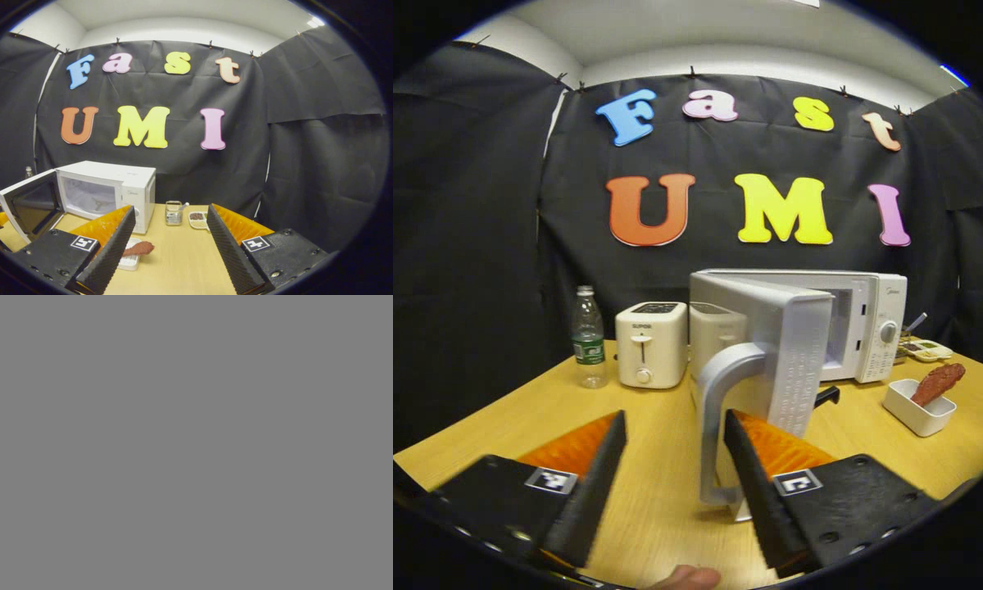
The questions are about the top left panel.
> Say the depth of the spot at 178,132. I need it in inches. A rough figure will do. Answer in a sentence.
From the lens, the spot at 178,132 is about 35 in away.
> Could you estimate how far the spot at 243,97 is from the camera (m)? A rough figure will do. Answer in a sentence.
The spot at 243,97 appears at a camera distance of 0.95 m.
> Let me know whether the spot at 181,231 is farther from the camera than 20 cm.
Yep.
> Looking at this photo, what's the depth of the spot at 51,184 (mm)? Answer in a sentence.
The spot at 51,184 lies at roughly 360 mm from the camera.
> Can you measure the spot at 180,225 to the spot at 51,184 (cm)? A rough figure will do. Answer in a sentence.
The actual distance between the spot at 180,225 and the spot at 51,184 is close to 60 cm.
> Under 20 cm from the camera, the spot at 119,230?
Yep.
